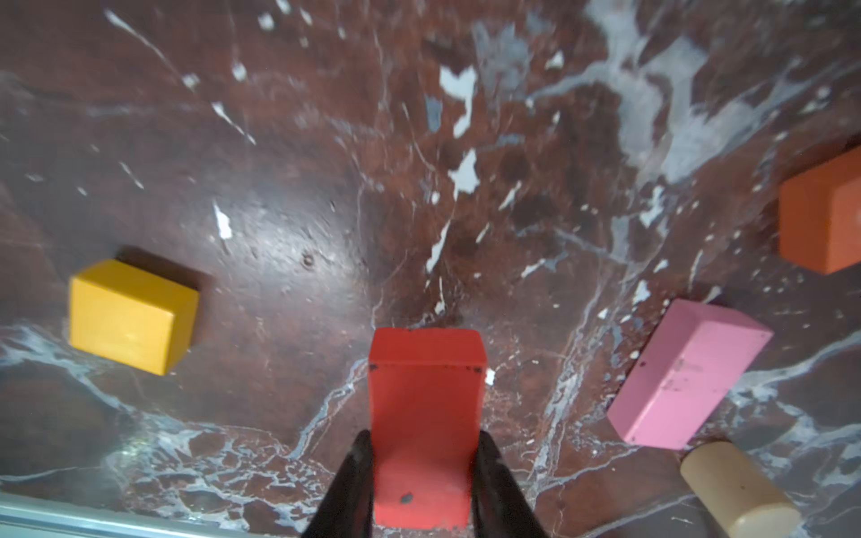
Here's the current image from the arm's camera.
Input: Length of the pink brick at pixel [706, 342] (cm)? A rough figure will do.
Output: 6 cm.
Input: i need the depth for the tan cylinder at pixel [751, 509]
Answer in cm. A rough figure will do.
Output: 13 cm.
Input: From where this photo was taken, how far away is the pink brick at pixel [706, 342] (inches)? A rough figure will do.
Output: 4 in.
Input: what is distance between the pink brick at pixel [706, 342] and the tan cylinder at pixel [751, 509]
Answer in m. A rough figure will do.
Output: 0.08 m.
